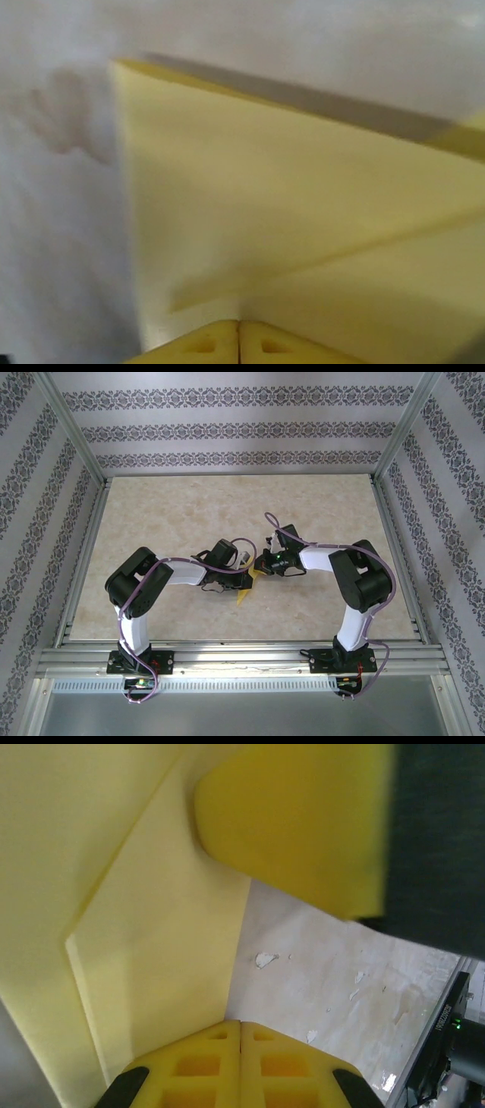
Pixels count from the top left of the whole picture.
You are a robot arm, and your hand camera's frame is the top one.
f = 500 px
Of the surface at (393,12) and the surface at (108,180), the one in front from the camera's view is the surface at (393,12).
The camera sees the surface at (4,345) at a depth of 11.1 inches.
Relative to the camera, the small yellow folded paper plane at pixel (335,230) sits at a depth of 3.0 inches.
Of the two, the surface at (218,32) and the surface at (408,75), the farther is the surface at (218,32).
